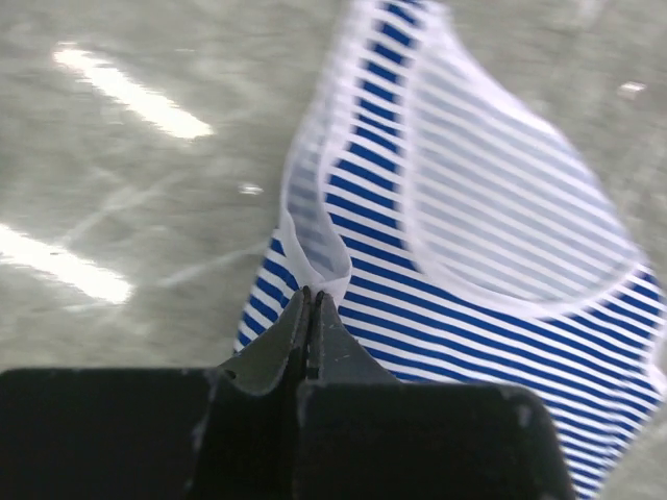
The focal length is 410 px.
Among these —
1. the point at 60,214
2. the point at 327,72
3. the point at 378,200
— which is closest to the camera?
the point at 60,214

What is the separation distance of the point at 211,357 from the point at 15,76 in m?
0.16

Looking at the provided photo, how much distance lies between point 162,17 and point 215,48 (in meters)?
0.03

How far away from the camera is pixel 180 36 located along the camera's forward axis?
186 millimetres

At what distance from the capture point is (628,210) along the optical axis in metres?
0.29

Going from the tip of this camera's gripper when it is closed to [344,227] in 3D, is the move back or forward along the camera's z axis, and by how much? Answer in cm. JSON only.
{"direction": "forward", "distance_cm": 8.1}

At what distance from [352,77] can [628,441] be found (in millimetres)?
372

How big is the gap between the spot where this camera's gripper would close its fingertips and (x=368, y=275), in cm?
9.6

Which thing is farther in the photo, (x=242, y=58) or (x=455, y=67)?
(x=455, y=67)

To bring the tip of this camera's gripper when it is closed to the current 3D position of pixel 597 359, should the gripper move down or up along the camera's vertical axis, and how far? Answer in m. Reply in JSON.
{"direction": "down", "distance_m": 0.064}

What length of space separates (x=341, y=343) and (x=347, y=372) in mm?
18

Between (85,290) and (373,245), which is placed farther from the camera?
(373,245)

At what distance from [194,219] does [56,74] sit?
84 mm

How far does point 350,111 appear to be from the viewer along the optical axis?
215 mm

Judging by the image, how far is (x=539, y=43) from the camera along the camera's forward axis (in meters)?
0.24

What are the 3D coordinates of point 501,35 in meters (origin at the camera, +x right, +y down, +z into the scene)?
(0.097, -0.124, 0.230)

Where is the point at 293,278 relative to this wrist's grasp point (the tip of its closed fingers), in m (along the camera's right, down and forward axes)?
(-0.015, -0.004, 0.073)

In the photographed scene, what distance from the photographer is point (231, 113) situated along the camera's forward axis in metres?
0.20

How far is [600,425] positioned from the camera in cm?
32.7

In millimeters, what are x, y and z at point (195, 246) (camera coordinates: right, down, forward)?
(-70, -3, 208)

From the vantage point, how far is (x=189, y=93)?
19.2 centimetres

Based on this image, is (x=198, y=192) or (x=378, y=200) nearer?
(x=198, y=192)

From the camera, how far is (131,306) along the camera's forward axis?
205 millimetres

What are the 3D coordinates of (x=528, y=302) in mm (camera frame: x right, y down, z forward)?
(135, 34, 277)

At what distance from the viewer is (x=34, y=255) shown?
0.616ft

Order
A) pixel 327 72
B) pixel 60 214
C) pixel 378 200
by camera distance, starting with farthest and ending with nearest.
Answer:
pixel 378 200
pixel 327 72
pixel 60 214

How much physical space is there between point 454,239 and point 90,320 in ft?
0.68
